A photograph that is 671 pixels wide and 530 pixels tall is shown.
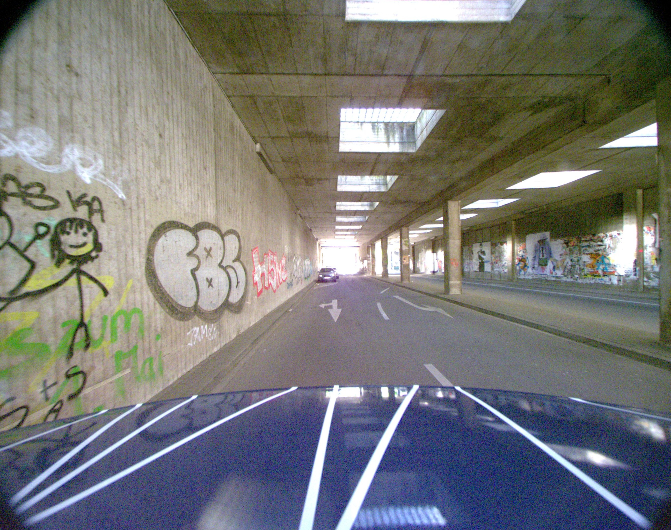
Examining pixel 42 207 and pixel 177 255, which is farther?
pixel 177 255

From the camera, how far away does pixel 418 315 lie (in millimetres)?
7555

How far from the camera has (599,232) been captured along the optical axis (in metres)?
11.9

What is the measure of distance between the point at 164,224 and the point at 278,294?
6.15 metres

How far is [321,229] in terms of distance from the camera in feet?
71.6

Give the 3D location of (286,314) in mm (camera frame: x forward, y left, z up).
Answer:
(8132, 1749, -1596)

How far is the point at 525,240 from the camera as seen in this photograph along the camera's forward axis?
54.0 feet

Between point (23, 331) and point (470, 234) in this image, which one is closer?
point (23, 331)

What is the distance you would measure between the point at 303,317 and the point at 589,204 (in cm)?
1569

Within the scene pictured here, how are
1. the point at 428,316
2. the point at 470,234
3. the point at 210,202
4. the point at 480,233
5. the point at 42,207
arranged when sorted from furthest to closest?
the point at 470,234, the point at 480,233, the point at 428,316, the point at 210,202, the point at 42,207

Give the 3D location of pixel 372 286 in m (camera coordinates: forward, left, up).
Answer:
(16.94, -2.57, -1.39)

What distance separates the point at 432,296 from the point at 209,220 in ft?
31.3

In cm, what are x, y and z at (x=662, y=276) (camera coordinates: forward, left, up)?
(354, -490, -14)

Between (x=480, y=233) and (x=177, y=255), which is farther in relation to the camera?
(x=480, y=233)

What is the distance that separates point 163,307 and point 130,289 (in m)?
0.55

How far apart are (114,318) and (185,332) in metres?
1.15

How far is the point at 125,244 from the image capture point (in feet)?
7.99

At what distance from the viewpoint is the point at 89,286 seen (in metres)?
2.05

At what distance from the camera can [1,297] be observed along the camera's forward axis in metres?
1.49

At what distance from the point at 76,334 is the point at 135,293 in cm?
64

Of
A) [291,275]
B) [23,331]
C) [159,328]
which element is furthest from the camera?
[291,275]

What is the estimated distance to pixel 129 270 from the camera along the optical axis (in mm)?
2464

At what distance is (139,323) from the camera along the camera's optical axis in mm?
2579
